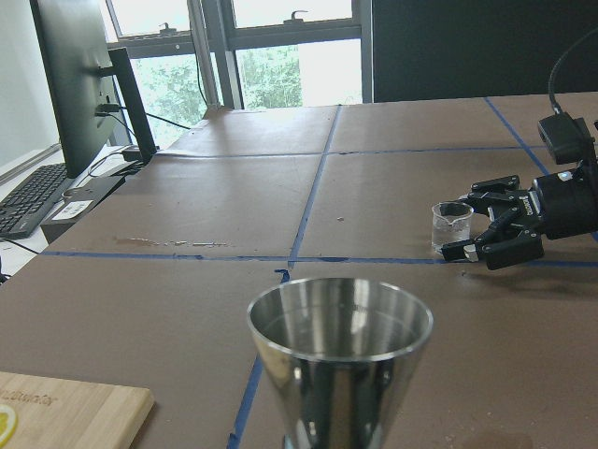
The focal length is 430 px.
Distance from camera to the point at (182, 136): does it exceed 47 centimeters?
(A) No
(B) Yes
(B) Yes
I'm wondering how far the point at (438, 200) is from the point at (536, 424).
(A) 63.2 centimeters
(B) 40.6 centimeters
(B) 40.6 centimeters
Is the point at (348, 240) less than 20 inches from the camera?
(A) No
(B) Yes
(A) No
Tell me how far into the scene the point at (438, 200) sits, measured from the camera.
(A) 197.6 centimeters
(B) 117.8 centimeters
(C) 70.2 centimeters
(C) 70.2 centimeters
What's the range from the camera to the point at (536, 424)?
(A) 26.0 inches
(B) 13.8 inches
(B) 13.8 inches
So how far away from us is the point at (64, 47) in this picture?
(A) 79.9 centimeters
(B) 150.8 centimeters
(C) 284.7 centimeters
(A) 79.9 centimeters
